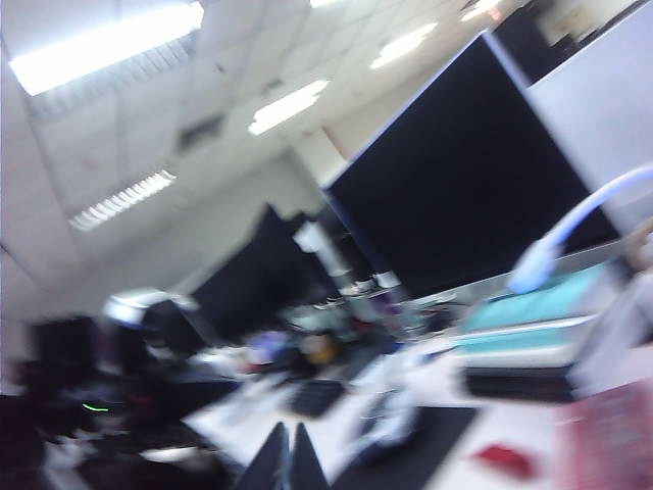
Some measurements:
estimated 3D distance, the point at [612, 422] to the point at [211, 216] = 20 feet
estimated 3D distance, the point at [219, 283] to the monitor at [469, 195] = 4 feet
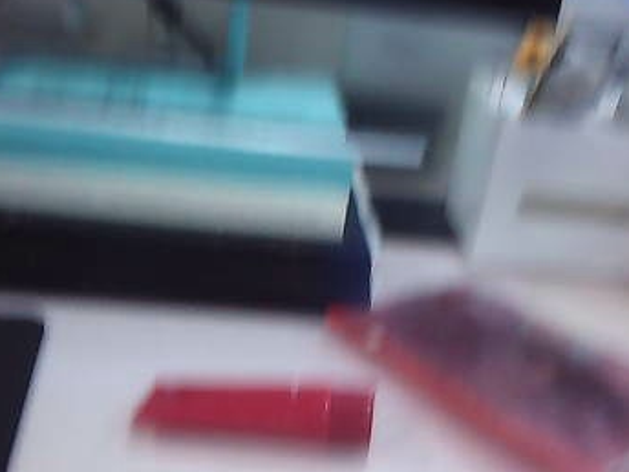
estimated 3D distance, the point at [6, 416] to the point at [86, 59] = 1 foot
